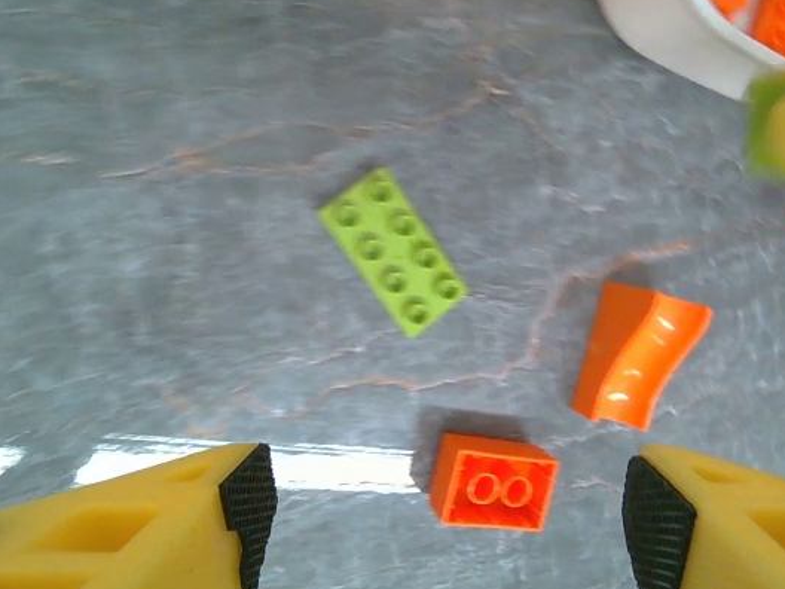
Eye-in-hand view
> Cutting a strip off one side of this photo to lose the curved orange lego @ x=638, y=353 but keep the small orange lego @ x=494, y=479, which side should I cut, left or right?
Right
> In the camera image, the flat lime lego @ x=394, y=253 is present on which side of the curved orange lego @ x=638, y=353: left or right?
Left
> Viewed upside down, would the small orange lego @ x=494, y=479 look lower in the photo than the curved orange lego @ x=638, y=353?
No
